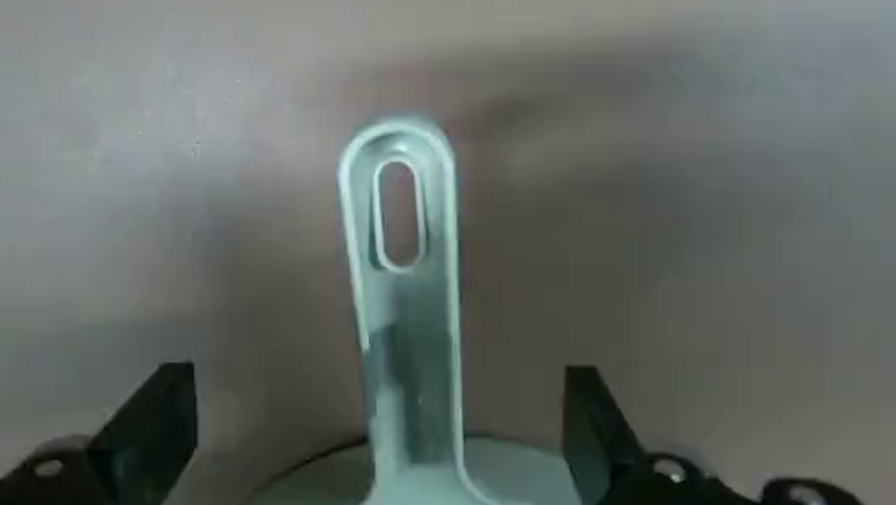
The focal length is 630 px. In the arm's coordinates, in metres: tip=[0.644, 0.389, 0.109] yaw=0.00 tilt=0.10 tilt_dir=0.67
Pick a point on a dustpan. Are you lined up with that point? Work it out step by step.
Dustpan: pixel (409, 308)
Spot straight below the gripper: (382, 328)
Gap right in the picture ≈ 0.008 m
Gap up in the picture ≈ 0.006 m
Picture right, in the arm's axes = (cos(yaw), sin(yaw)) = (cos(0.00), sin(0.00)) = (1.000, 0.000)
Picture up, in the arm's axes = (-sin(yaw), cos(yaw)) = (0.000, 1.000)
Move = gap right · picture right + gap up · picture up = 0.008 · (1.000, 0.000) + 0.006 · (0.000, 1.000) = (0.008, 0.006) m
Goal = tip + move = (0.644, 0.389) + (0.008, 0.006) = (0.652, 0.395) m
Length of the move = √(0.008² + 0.006²) = 0.010 m
Lined up (within 0.02 m)? 0.010 < 0.02, so yes
